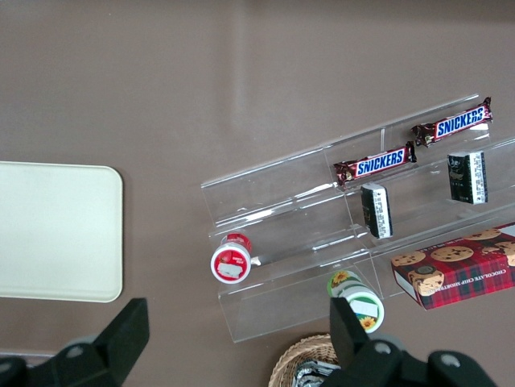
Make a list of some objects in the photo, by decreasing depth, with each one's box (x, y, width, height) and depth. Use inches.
1. wicker basket: [268, 335, 70, 52], 23.8 in
2. clear plastic tiered shelf: [202, 94, 313, 248], 23.1 in
3. small black box: [361, 183, 32, 56], 17.2 in
4. small black box: [448, 151, 40, 53], 16.8 in
5. white green lidded container: [328, 270, 57, 64], 13.5 in

